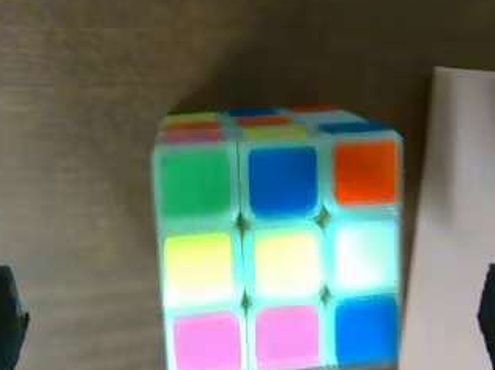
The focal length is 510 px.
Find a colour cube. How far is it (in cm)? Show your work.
Location: (278, 178)
Edge pixels: (160, 252), (399, 235)
Apparent size = √((399 − 160)² + (252 − 235)²) = 240 px
True size ≈ 5.6 cm
Distance from the camera = focal length × true size / apparent size = 510 × 5.6 / 240 = 11.9 cm
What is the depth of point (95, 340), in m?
0.173
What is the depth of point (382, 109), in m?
0.177
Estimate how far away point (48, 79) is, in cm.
16.2
